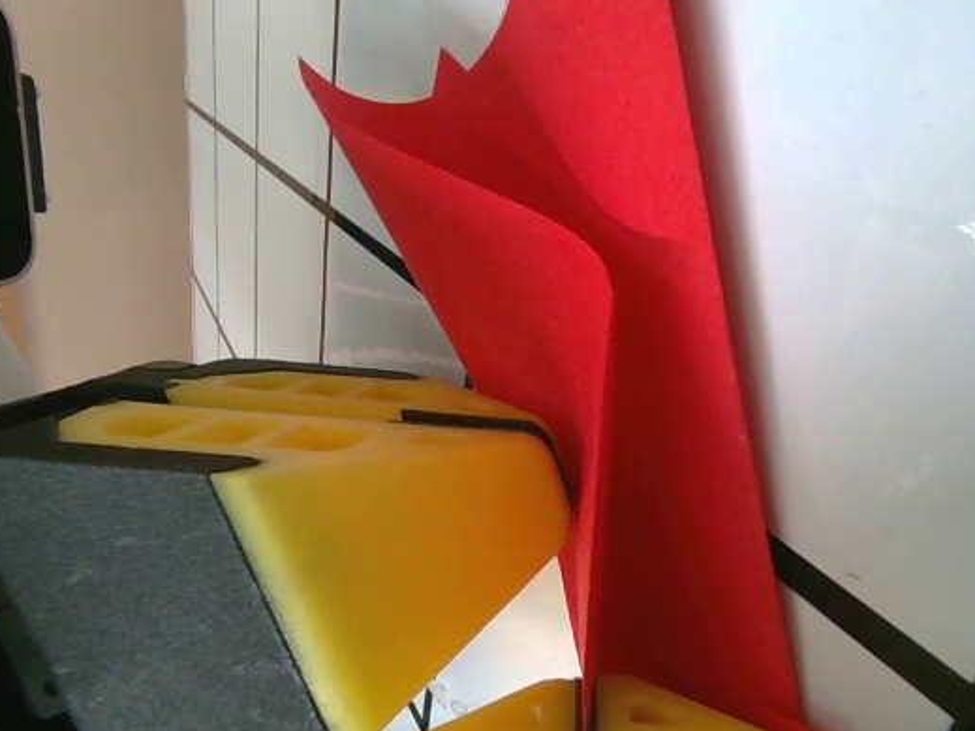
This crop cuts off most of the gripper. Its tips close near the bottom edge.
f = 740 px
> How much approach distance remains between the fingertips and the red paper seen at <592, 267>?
Roughly 2.5 centimeters
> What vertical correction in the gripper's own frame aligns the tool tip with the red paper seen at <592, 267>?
5.1 centimeters up
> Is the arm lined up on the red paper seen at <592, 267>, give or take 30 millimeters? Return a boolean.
False
